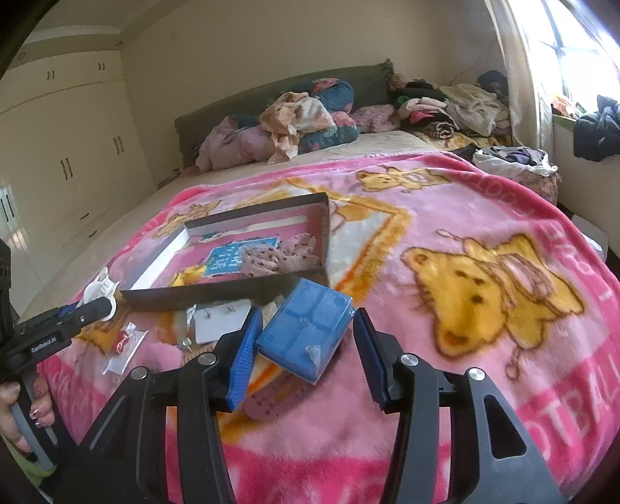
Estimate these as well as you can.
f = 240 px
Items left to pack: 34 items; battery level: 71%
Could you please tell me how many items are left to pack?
There are 34 items left to pack.
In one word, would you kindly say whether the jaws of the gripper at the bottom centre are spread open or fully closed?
Open
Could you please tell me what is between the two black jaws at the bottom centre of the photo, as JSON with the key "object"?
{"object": "blue box-shaped package"}
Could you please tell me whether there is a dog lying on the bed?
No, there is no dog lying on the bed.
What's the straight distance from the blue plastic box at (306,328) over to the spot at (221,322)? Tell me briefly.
Around 0.149 m.
